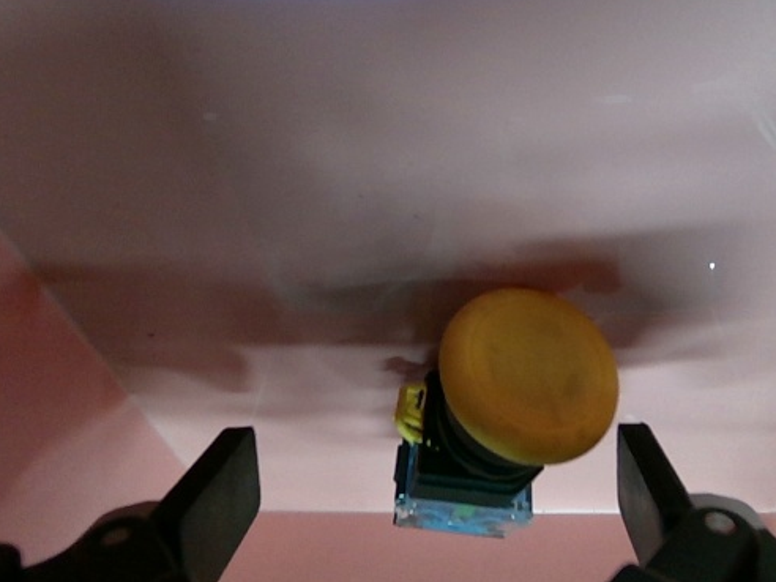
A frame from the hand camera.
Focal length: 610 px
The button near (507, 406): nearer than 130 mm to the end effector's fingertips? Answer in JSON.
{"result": true}
